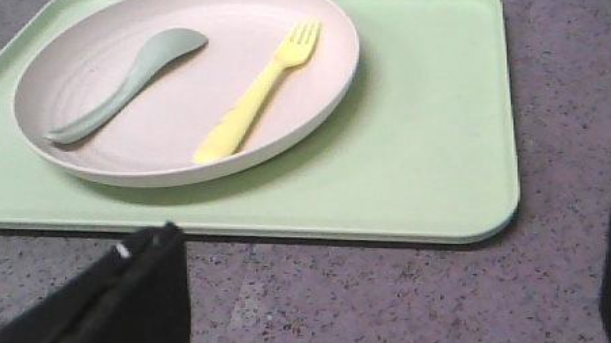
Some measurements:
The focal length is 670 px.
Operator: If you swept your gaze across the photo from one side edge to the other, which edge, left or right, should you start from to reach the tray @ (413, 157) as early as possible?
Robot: right
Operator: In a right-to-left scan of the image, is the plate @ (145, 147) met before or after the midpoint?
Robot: after
